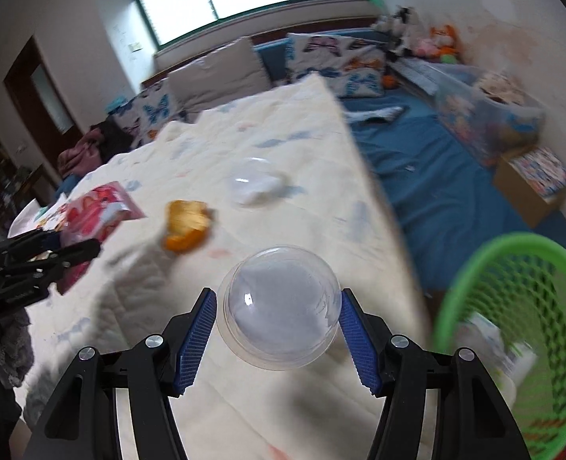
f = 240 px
Which is closer: the point at column 221, row 371, the point at column 258, row 294? -> point at column 258, row 294
So how far away from us is the point at column 426, row 274 in this picture? [m] A rough figure will do. Just the number. -> 0.47
Estimate the real-world distance between the point at column 258, row 294 and the point at column 221, row 371. [m] A rough figure will do. Just the number. -> 0.10
Which is closest to the camera between the point at column 281, row 381 and the point at column 258, row 32? -> point at column 281, row 381
How far into the scene is the point at column 417, row 150, counting from the camera? [m] A rough figure will do. Just the number. -> 0.71
What depth would a depth sensor at the camera report for the point at column 118, row 56? [m] A rough figure will do. Just the number. -> 1.19
Tell me how far it is between the point at column 417, row 150 and the point at column 258, row 32. [m] A rough figure will do. Just the number. -> 1.80
